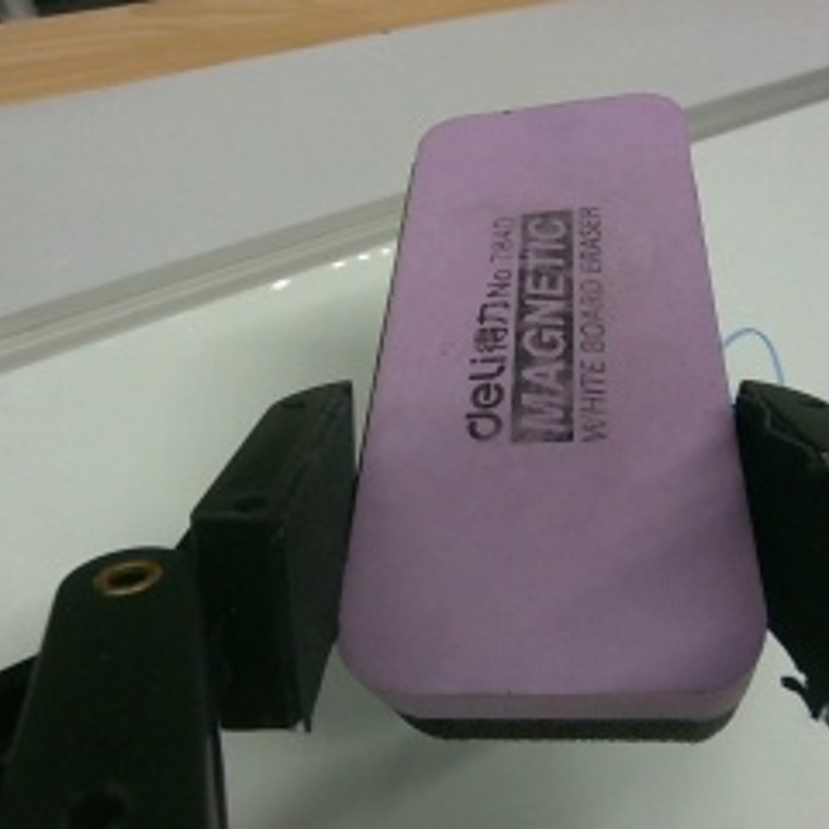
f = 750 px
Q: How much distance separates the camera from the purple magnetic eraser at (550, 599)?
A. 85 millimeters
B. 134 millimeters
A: A
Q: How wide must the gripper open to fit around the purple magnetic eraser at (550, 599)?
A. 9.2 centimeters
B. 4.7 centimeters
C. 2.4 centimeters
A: B
